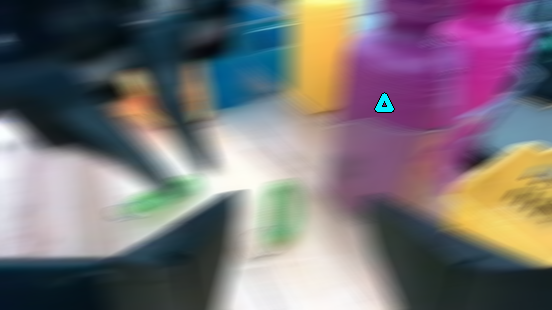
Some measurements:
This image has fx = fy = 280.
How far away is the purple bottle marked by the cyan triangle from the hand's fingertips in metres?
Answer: 0.098 m
